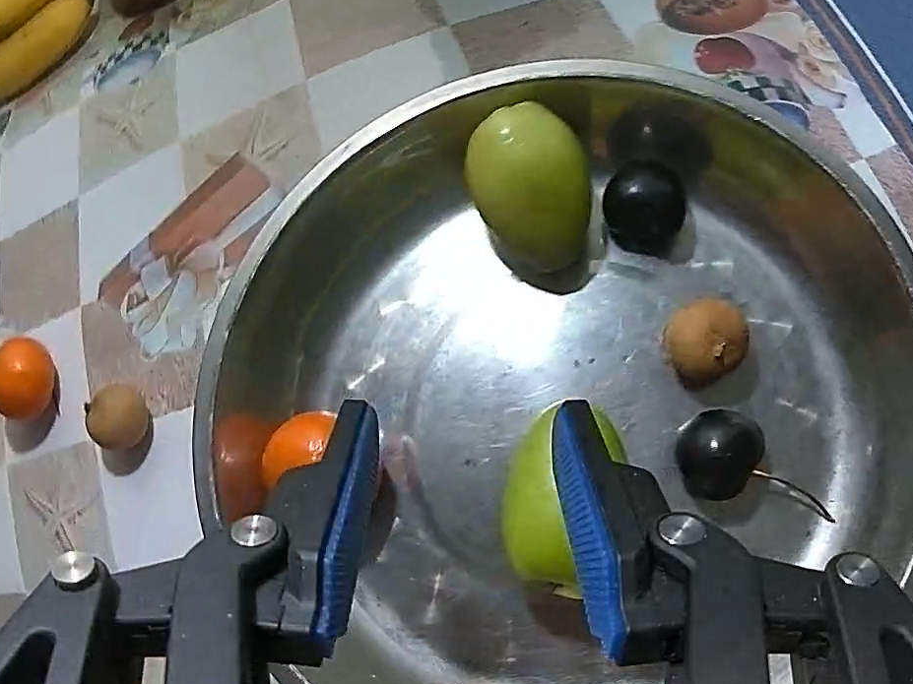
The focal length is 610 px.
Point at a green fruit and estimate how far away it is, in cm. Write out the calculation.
Location: (525, 166)
Endpoints: (499, 108), (567, 265)
Span in pixels = sqrt((567 - 499)^2 + (265 - 108)^2) = 171 px
True span: about 5.5 cm
Depth = focal length * true span / span in pixels = 610 * 5.5 / 171 = 19.6 cm
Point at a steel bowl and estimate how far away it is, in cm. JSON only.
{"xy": [471, 681], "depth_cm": 15.9}
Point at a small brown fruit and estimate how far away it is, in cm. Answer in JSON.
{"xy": [706, 335], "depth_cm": 16.5}
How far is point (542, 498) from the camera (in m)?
0.147
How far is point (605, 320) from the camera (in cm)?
19.6
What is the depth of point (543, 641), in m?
0.163
